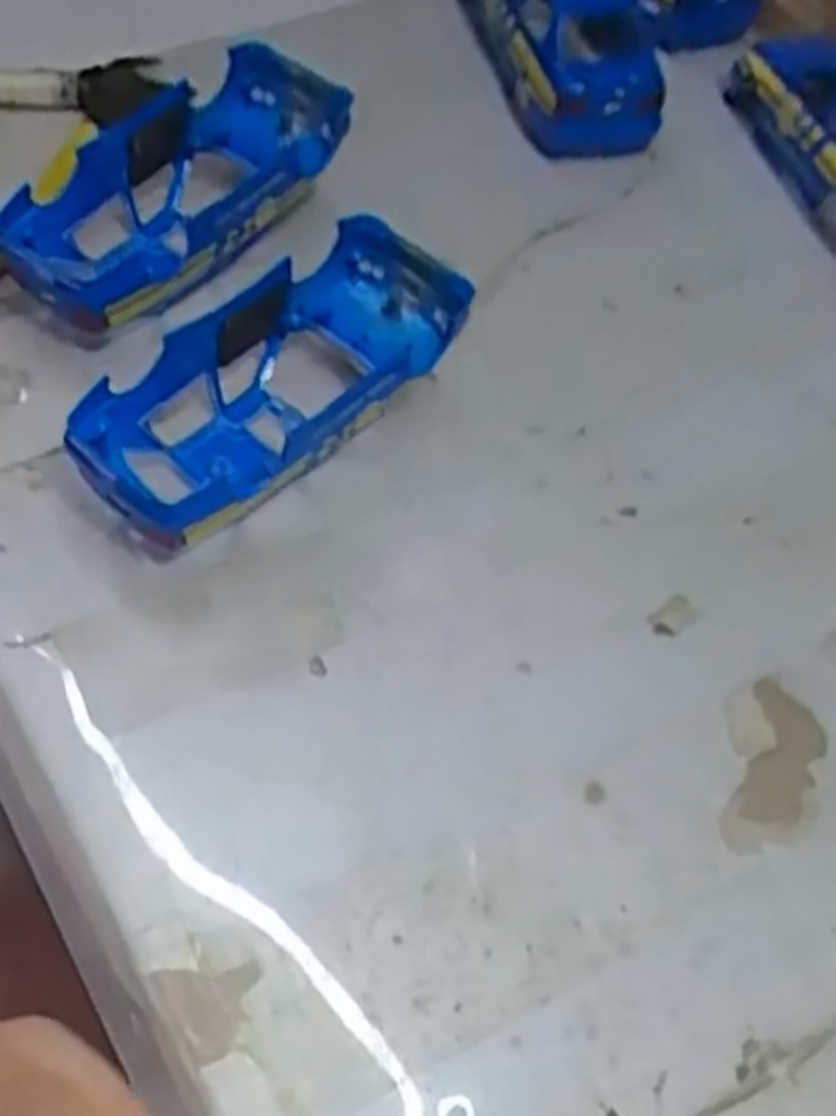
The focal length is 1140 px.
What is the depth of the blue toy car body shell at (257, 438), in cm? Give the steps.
Edge pixels: (99, 498), (450, 268)
Real size ≈ 12.9 cm
Size in the image = √((450 − 99)² + (498 − 268)²) = 420 px
Depth = focal length × real size ÷ size in the image = 1140 × 12.9 ÷ 420 = 35.0 cm
